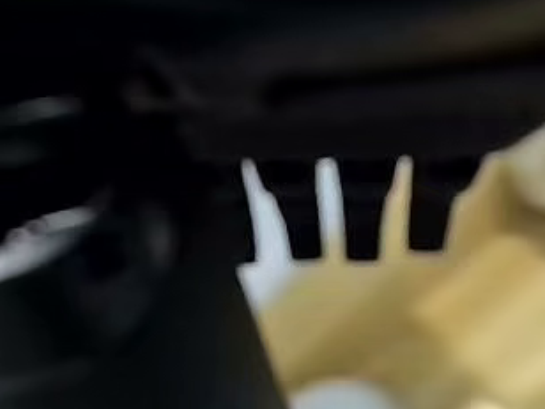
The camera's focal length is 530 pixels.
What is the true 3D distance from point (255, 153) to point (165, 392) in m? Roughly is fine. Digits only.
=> 0.03
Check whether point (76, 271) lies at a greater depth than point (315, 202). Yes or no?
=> No.
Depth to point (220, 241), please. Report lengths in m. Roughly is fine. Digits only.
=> 0.07
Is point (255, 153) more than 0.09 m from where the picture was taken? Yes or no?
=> No.
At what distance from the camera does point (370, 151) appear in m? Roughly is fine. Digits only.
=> 0.07
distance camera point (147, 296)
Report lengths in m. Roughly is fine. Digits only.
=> 0.07
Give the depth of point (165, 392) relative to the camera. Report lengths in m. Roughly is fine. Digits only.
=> 0.07
